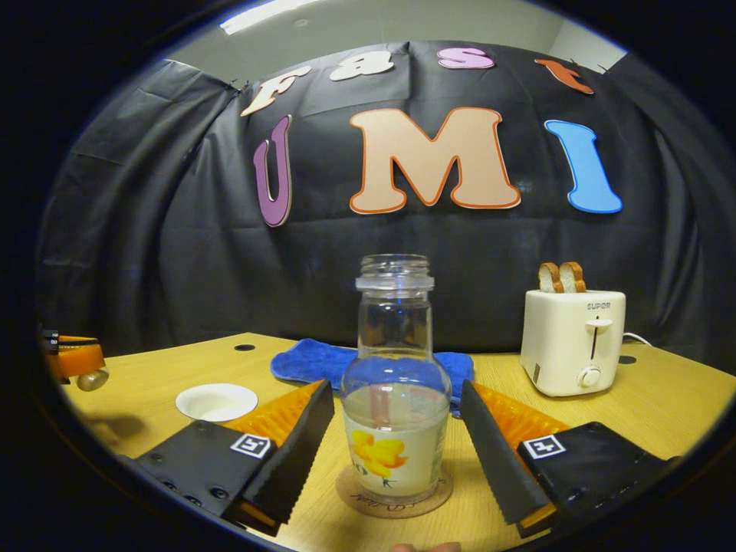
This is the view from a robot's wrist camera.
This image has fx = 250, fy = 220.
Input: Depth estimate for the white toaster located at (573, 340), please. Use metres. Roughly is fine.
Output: 0.26 m or so.
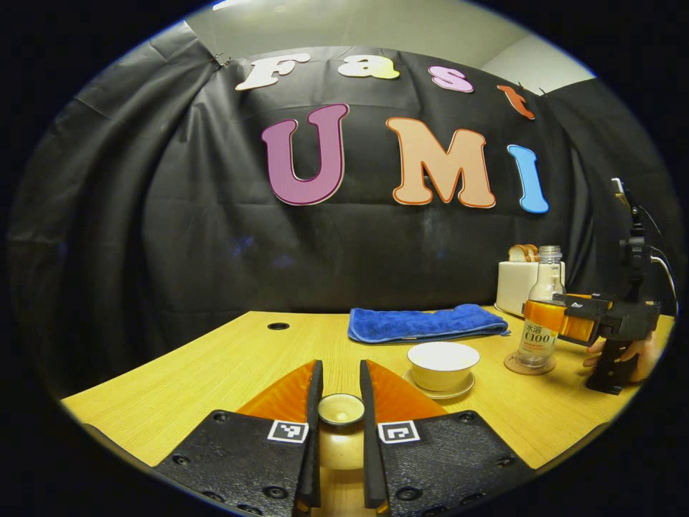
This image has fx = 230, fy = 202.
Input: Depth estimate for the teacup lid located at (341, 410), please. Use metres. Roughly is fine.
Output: 0.09 m or so.
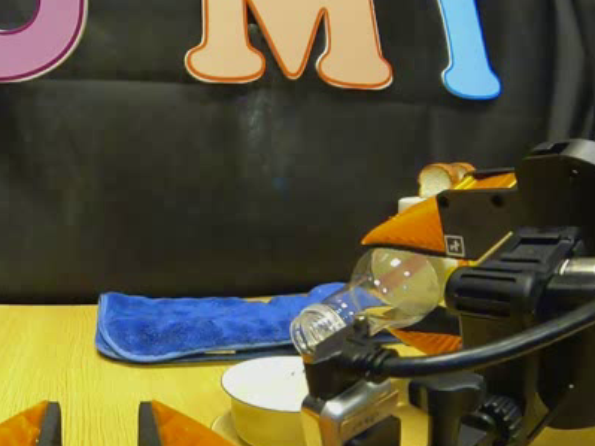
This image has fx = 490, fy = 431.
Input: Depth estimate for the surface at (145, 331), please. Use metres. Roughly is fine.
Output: 0.41 m or so.
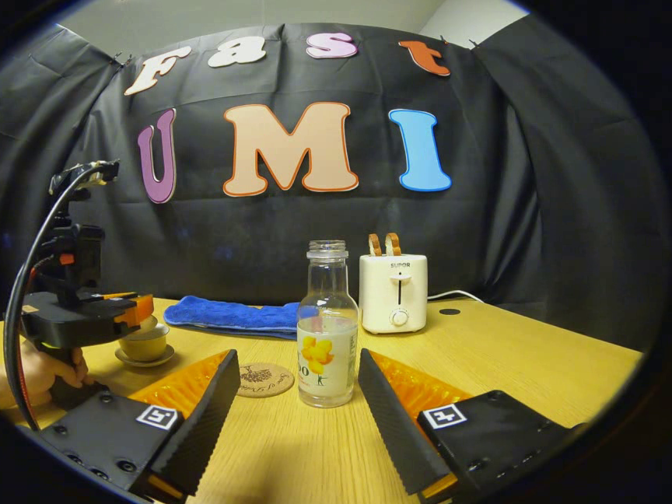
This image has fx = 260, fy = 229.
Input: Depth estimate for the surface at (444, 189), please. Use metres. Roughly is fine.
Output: 0.78 m or so.
